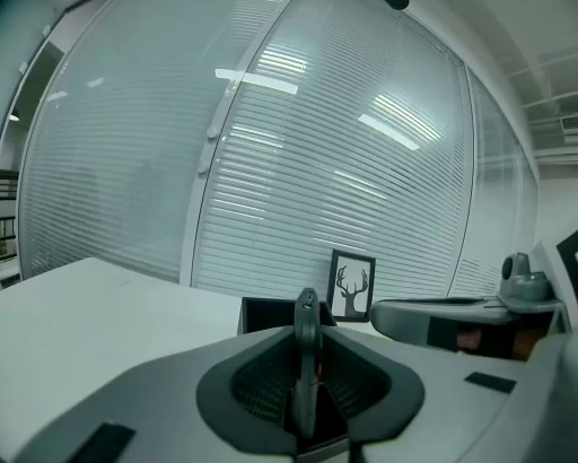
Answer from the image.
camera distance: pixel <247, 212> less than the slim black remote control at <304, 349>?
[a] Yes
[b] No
[b]
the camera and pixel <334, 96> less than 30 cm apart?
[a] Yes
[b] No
[b]
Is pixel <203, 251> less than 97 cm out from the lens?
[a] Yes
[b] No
[a]
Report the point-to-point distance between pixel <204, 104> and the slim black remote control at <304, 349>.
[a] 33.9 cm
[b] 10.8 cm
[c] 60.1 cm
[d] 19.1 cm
[c]
